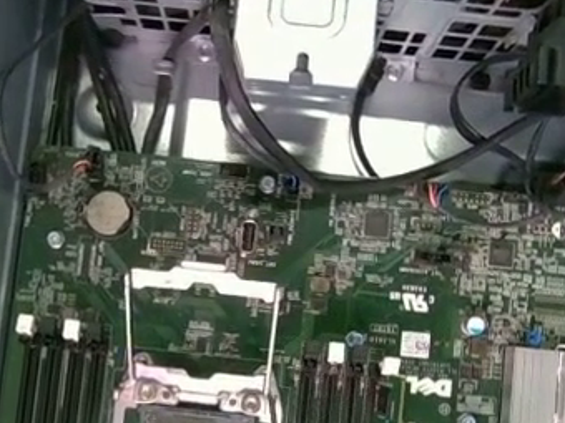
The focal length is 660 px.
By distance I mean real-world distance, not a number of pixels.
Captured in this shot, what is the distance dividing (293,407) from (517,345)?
0.345 feet

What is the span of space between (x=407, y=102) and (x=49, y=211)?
0.590 feet

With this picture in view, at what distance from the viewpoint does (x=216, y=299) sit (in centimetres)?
29.8

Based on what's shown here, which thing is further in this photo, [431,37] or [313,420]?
[431,37]

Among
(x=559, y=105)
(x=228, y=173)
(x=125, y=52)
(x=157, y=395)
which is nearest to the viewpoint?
(x=559, y=105)

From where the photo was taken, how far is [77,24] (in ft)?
1.052

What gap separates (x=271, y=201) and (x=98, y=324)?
0.096 meters

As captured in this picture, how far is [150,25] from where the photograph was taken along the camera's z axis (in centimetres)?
32.3

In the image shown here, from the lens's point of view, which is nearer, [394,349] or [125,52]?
[394,349]

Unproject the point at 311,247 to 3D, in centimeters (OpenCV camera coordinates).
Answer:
(1.3, 1.7, 30.4)

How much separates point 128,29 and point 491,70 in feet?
0.584

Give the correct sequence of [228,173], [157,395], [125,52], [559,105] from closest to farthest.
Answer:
1. [559,105]
2. [157,395]
3. [228,173]
4. [125,52]

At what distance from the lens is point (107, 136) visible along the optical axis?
0.322m

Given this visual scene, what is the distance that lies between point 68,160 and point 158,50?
0.073 m

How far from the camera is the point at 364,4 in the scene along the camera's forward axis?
239mm

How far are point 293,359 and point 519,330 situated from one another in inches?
4.08

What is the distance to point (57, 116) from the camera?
32.5 centimetres

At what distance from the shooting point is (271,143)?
26.3 centimetres

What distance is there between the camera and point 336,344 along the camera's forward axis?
0.278 meters

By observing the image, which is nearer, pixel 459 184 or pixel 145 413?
pixel 145 413

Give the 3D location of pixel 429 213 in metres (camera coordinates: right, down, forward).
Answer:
(0.067, 0.001, 0.310)

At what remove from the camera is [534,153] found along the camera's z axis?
1.005ft

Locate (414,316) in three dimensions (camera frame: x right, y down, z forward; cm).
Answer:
(6.0, 4.8, 30.1)
